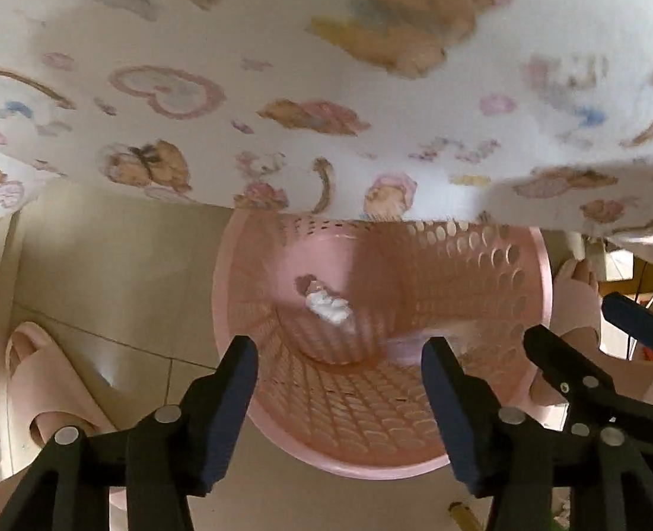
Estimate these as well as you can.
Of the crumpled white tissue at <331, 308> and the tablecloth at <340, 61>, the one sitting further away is the crumpled white tissue.
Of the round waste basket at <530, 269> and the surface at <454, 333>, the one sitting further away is the surface at <454, 333>.
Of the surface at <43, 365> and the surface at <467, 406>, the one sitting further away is the surface at <43, 365>.
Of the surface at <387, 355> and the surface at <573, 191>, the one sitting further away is the surface at <387, 355>.
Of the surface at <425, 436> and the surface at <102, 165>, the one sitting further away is the surface at <425, 436>.
